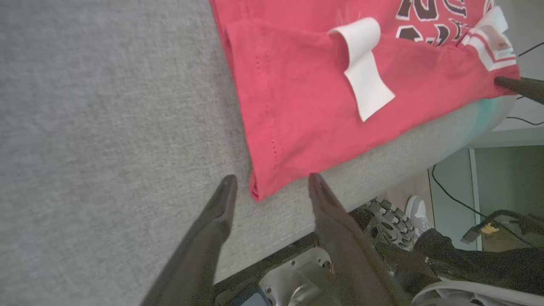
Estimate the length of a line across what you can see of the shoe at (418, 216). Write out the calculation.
Real span ≈ 12.8 cm
Endpoints: (409, 198), (426, 230)
Span in the image = √((426 - 409)² + (230 - 198)²) = 36 px
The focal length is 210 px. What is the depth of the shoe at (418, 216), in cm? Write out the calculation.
Depth = focal length · real span / span in the image = 210 · 12.8 / 36 = 74.7 cm
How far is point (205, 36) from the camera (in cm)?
9.7
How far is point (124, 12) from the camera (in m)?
0.08
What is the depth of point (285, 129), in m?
0.11
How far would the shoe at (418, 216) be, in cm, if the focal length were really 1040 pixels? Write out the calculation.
Depth = focal length · real span / span in the image = 1040 · 12.8 / 36 = 369.8 cm
